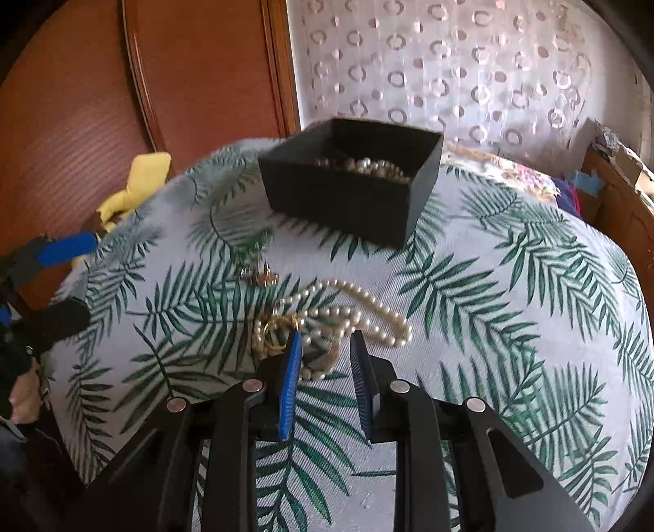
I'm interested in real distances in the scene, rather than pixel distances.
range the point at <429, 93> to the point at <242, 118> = 139.2 centimetres
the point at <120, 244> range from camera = 23.4 centimetres
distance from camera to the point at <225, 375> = 12.9 centimetres
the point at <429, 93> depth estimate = 138.8 centimetres
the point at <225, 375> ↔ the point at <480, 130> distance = 209.5 centimetres
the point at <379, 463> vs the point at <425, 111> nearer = the point at <379, 463>
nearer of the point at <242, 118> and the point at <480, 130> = the point at <242, 118>
